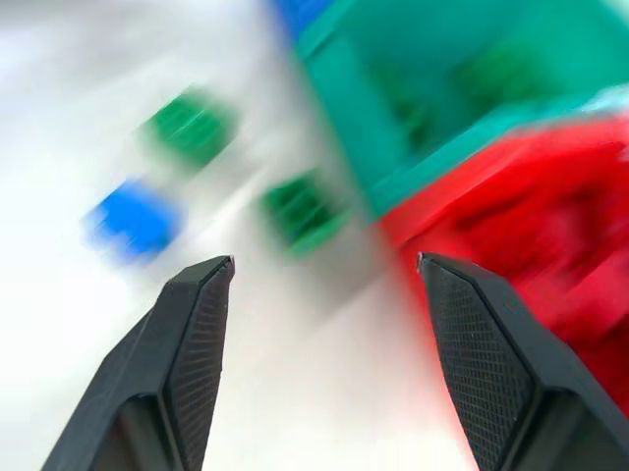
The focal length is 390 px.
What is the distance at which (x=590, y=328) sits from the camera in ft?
0.53

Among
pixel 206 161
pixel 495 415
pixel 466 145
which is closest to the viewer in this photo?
pixel 495 415

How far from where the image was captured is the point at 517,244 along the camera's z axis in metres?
0.17

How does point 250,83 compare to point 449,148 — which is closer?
point 449,148

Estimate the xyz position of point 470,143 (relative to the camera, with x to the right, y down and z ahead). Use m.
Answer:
(0.066, -0.037, 0.157)

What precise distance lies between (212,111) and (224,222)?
2.38 inches

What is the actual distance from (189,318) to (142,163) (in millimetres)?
173

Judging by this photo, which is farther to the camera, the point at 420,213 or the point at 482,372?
the point at 420,213

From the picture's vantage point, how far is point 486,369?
0.227 feet

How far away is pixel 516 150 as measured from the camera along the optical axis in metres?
0.15

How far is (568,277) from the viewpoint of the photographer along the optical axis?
168 millimetres

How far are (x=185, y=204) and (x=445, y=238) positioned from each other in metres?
0.13

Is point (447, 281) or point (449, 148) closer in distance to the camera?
point (447, 281)

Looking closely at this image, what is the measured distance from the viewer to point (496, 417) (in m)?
0.07

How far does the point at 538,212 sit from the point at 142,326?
0.18 meters

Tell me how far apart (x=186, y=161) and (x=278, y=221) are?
0.222 ft

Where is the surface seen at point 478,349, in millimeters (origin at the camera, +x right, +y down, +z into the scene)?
(32, 22, 72)

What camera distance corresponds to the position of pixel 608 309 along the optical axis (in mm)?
162

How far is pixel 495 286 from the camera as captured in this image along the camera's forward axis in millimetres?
76

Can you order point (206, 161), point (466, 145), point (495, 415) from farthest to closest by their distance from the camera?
point (206, 161)
point (466, 145)
point (495, 415)

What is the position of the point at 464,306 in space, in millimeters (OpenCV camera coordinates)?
(32, 15, 79)

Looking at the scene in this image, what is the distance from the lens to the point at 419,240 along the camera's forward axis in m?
0.17

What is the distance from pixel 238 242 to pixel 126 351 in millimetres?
135
